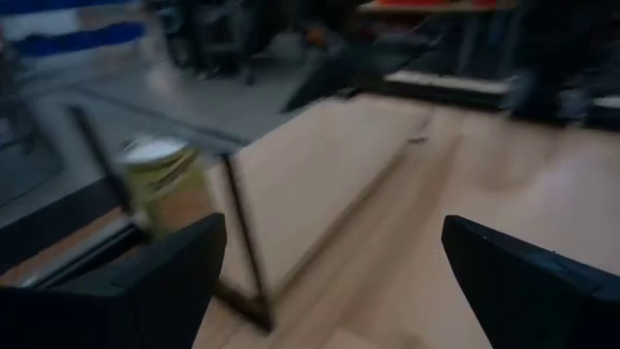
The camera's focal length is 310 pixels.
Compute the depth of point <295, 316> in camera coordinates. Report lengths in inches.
Roughly 11.2in from the viewpoint.
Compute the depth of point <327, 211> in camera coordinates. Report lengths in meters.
It's 0.334m away.
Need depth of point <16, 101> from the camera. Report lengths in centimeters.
Point <16, 101> sits about 225.2cm away.
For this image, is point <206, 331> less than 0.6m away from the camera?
Yes.
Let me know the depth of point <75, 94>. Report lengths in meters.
Its depth is about 3.050m.
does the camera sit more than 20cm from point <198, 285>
No.
